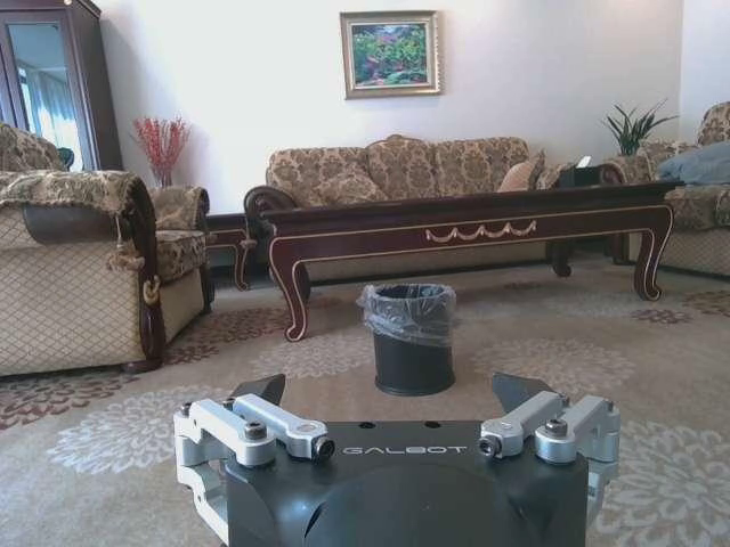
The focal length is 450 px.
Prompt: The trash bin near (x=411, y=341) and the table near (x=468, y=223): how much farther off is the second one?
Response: 0.63 m

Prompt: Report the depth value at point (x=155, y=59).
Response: 3.43 m

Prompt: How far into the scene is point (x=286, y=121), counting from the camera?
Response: 3.62 m

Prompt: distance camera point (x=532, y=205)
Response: 1.78 m

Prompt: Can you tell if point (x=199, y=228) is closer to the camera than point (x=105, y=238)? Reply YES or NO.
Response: NO

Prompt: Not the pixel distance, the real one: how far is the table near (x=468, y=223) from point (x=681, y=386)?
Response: 0.91 m

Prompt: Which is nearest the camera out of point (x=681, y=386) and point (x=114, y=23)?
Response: point (x=681, y=386)

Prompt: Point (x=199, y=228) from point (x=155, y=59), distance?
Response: 2.06 m

